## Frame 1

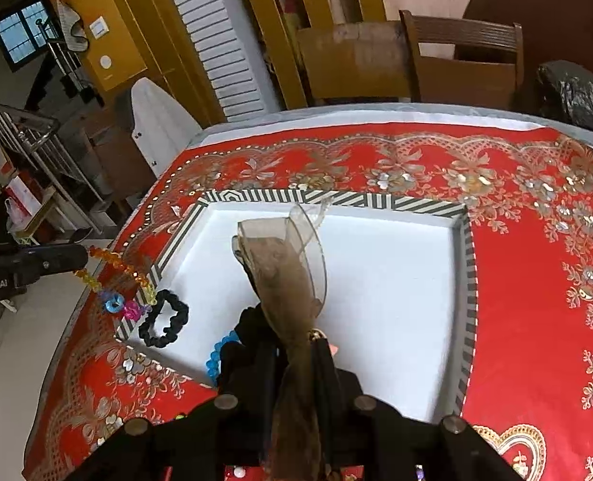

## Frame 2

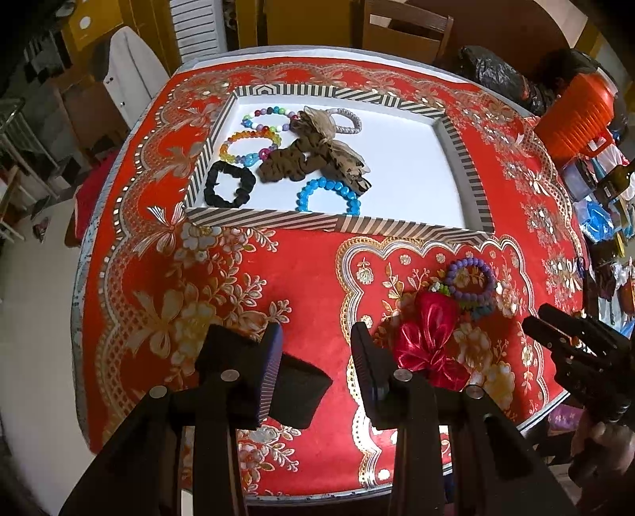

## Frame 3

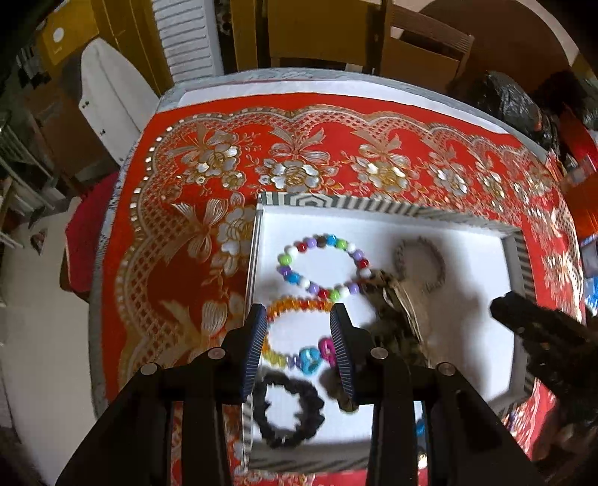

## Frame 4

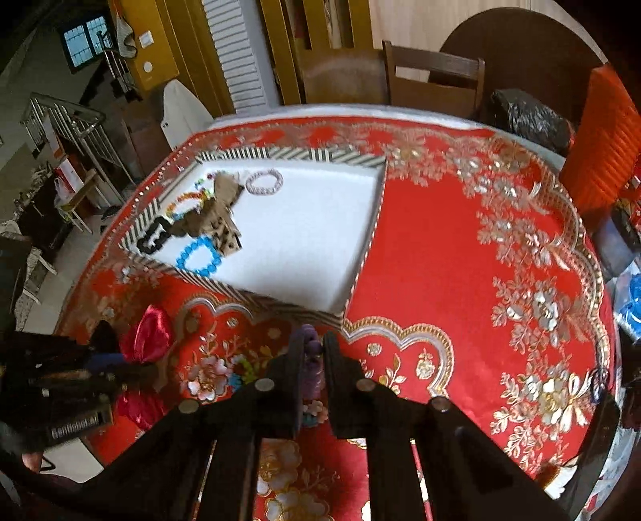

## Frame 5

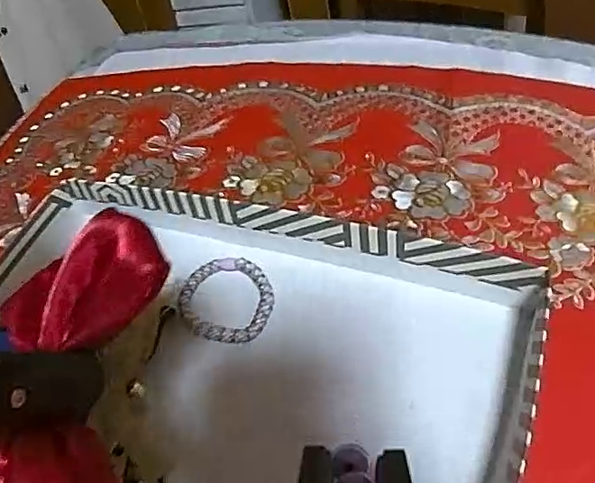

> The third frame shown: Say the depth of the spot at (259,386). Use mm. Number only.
158
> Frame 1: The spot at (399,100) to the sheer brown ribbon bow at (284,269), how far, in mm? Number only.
983
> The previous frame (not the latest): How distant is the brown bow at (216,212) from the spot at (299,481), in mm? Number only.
287
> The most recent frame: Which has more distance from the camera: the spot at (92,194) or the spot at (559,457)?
spot at (92,194)
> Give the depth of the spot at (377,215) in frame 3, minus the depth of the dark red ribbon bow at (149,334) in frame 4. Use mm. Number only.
52
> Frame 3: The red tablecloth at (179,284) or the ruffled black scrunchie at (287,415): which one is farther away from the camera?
red tablecloth
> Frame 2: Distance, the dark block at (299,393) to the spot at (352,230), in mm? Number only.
156
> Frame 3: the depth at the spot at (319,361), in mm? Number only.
173
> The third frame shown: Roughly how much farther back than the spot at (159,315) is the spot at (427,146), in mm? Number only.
95
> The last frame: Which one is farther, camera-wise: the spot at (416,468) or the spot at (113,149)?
spot at (113,149)
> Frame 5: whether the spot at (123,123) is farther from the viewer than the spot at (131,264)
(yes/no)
Yes.
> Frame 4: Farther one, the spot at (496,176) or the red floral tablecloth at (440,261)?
spot at (496,176)
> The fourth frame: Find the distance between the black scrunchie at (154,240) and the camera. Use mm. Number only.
301
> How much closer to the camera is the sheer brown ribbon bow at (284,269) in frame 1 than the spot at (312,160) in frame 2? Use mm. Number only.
121
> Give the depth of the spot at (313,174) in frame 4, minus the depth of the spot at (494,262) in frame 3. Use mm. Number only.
123
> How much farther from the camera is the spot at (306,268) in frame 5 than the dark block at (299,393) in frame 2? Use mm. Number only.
154
